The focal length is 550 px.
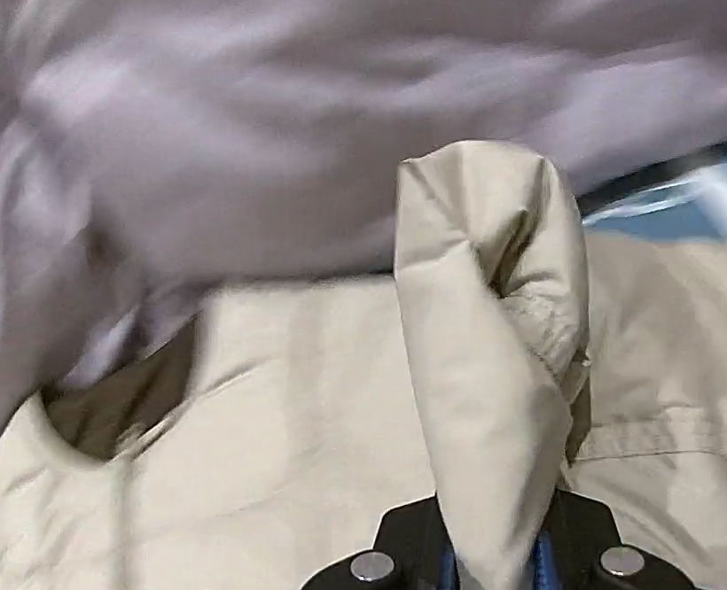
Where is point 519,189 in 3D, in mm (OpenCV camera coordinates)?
(33, -23, 113)

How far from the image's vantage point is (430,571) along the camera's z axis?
0.079 meters

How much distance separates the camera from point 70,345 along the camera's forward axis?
376mm

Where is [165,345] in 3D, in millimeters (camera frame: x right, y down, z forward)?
(-153, 36, 399)

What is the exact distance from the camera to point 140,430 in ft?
1.241

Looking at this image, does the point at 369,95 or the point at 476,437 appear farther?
the point at 369,95

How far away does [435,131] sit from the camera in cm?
28.3

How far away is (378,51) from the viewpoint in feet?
0.847

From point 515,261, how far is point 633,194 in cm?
27.3

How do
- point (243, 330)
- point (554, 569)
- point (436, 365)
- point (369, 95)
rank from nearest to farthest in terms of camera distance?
1. point (554, 569)
2. point (436, 365)
3. point (369, 95)
4. point (243, 330)

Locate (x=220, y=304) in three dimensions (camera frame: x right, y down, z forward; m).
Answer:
(-0.097, 0.005, 0.360)

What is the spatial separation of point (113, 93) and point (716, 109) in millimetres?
379

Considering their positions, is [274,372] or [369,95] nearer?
[369,95]

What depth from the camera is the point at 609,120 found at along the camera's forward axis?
11.71 inches

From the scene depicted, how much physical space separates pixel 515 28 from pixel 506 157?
0.199 meters

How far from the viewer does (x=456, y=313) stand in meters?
0.101

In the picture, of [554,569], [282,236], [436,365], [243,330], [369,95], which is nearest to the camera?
[554,569]

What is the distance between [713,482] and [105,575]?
37.3cm

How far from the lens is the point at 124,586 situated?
30.4 centimetres

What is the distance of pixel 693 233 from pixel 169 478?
1.249 ft

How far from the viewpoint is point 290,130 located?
27.6 centimetres

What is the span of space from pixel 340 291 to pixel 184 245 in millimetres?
102

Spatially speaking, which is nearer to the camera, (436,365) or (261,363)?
(436,365)
